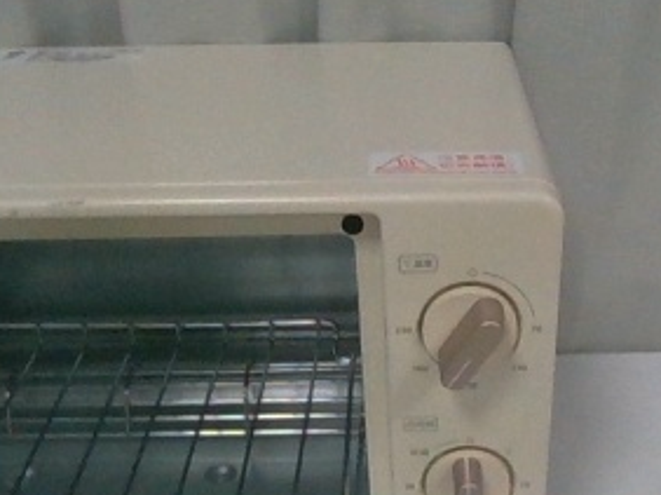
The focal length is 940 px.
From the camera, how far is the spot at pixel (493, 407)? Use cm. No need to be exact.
34 cm from the camera.

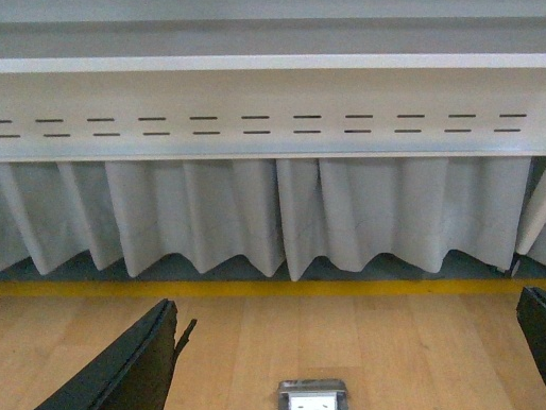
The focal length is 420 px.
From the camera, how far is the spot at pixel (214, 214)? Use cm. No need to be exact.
94 cm from the camera.

